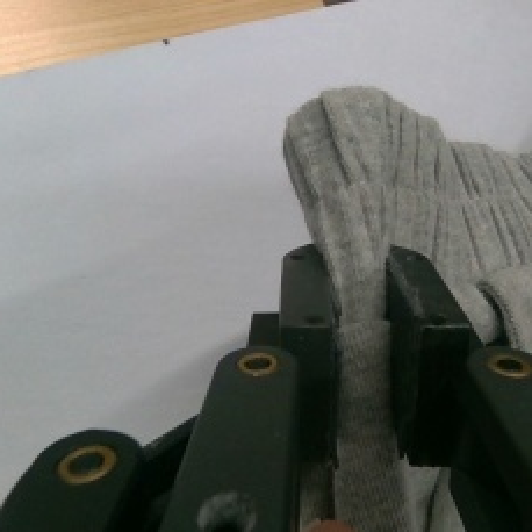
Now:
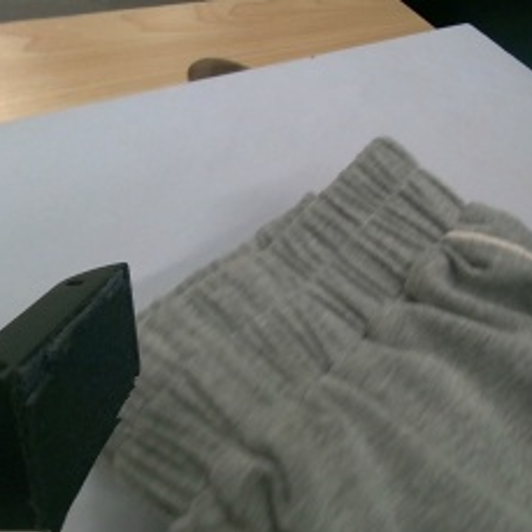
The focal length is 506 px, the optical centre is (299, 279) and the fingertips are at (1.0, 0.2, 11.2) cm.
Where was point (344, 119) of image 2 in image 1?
[476, 50]
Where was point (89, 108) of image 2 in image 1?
[255, 25]
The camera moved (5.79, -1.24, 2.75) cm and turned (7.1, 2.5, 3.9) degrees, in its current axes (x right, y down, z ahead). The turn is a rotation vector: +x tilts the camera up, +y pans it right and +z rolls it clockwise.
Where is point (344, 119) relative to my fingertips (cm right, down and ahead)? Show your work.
Match in image 1: (476, 50)
Lens distortion: small
With the camera's turn undone = (476, 50) rotated by (-7.1, -2.5, -3.9) degrees = (431, 114)
Disparity in x = 431 - 344 = 87 px
Pixels from centre = 431 - 299 = 132 px
Depth = (focal length * move right - pixels from centre * move ahead) / disparity = (506 * 5.79 - 132 * 2.75) / 87 = (2929.74 - 363) / 87 = 2566.74 / 87 = 29.5 cm
Right of the camera = (x - centre x) * depth / focal length = (344 - 299) * 29.5 / 506 = 2.6 cm
Down from the camera = (y - centre y) * depth / focal length = (119 - 279) * 29.5 / 506 = -9.3 cm
From the fingertips = (right, down, depth) - fingertips = (2.6, -9.3, 29.5) - (1.0, 0.2, 11.2) = (1.6, -9.5, 18.3) cm
If I closed now, would that point be between the fingertips? no
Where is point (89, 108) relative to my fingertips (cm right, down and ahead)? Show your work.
Match in image 1: (255, 25)
Lens distortion: small
With the camera's turn undone = (255, 25) rotated by (-7.1, -2.5, -3.9) degrees = (221, 102)
Disparity in x = 221 - 89 = 132 px
Pixels from centre = 221 - 299 = -78 px
Depth = (focal length * move right - pixels from centre * move ahead) / disparity = (506 * 5.79 - (-78) * 2.75) / 132 = (2929.74 - (-214.5)) / 132 = 3144.24 / 132 = 23.8 cm
Right of the camera = (x - centre x) * depth / focal length = (89 - 299) * 23.8 / 506 = -9.9 cm
Down from the camera = (y - centre y) * depth / focal length = (108 - 279) * 23.8 / 506 = -8.0 cm
From the fingertips = (right, down, depth) - fingertips = (-9.9, -8.0, 23.8) - (1.0, 0.2, 11.2) = (-10.9, -8.2, 12.6) cm
If I closed now, would that point be between the fingertips? no
